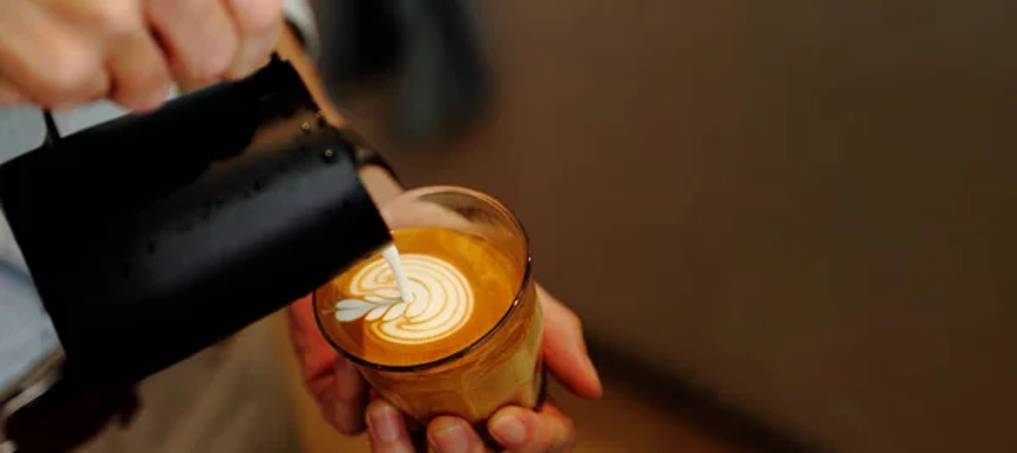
Q: If I'm looking through this camera, how far away is the glass cup located at <443, 309> (meters)? Digits only.
A: 0.484
Q: how far apart the latte art located at <419, 306> and the glass rim located at <482, 338>
(Unit: meters) Digits only.
A: 0.041
Q: Compute the depth of the latte art located at <419, 306> in camera coordinates. (Unit: meters) Digits only.
A: 0.485
Q: What's the range from the camera to the glass rim located at <482, 338> (meters)? Digits only.
A: 0.453
Q: Is the point at <65, 306> nearer to the camera than the point at <673, 182>, or the other way round?
A: point at <65, 306>
Q: I want to know how far the glass cup located at <443, 309> is from the point at <978, 119>. (Unit: meters) Digits only.
A: 0.257
Q: Find the depth of the point at <943, 277>. (Unit: meters) Digits only.
A: 0.637
